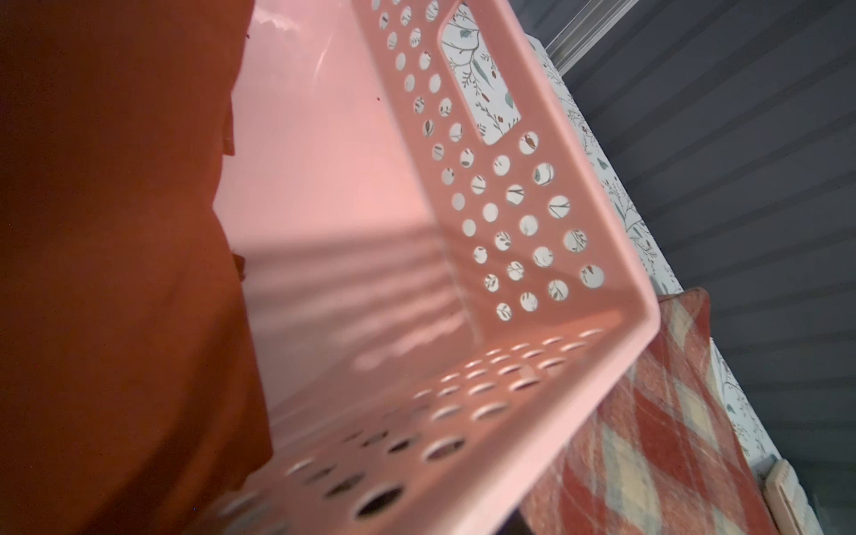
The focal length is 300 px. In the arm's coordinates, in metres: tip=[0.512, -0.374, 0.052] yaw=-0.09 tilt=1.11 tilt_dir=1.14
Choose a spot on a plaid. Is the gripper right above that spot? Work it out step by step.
Plaid: at (649, 471)
Where the gripper would land: (427, 436)
Offset right in the image: about 0.198 m
Offset up in the image: about -0.013 m
Image right, in the arm's axes = (cos(yaw), sin(yaw)) = (cos(-0.09), sin(-0.09)) = (0.996, -0.090)
Image up, in the arm's axes = (-sin(yaw), cos(yaw)) = (0.090, 0.996)
Move = offset right * image right + offset up * image up = 0.198 * (0.996, -0.090) + (-0.013) * (0.090, 0.996) = (0.196, -0.031) m
Goal = tip + move = (0.512, -0.374) + (0.196, -0.031) = (0.708, -0.405) m
Length of the move = sqrt(0.196^2 + (-0.031)^2) = 0.198 m
Lined up (within 0.02 m)? 0.198 >= 0.02, so no
